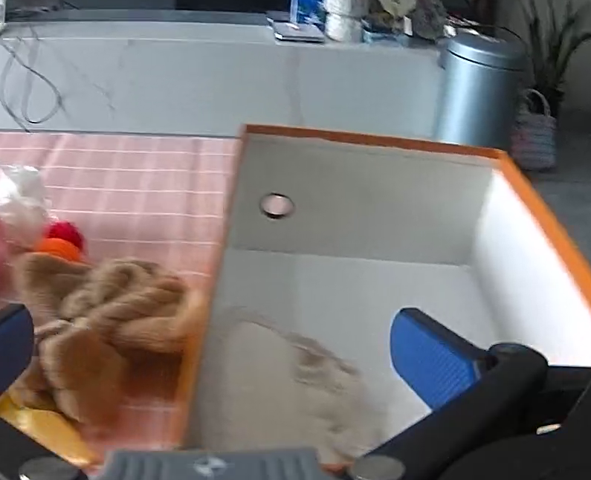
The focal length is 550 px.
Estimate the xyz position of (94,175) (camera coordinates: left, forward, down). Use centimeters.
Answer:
(21.3, 56.2, -6.7)

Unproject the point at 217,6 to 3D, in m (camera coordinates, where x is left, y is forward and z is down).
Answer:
(0.245, 1.704, -0.765)

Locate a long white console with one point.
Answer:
[73, 71]

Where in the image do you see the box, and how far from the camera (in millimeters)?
(539,258), 352 millimeters

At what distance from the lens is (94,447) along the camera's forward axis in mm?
293

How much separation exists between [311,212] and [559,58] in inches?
65.89

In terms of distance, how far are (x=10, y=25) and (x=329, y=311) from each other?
1607mm

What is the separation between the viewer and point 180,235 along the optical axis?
0.49m

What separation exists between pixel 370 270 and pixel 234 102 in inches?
49.66

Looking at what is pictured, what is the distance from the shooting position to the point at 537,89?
1722 millimetres

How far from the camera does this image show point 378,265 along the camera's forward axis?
1.564ft

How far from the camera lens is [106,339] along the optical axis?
0.31m

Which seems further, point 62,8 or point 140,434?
point 62,8

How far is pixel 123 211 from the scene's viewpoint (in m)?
0.51

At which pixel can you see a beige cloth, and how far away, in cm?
(283, 377), 30.6 cm

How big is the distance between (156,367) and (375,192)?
21.7cm

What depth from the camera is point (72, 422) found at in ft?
0.99

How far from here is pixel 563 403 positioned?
81 millimetres

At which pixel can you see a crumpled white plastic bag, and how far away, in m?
(15, 188), 0.416 m

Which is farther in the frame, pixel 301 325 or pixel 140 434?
pixel 301 325

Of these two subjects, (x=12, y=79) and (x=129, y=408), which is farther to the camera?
(x=12, y=79)
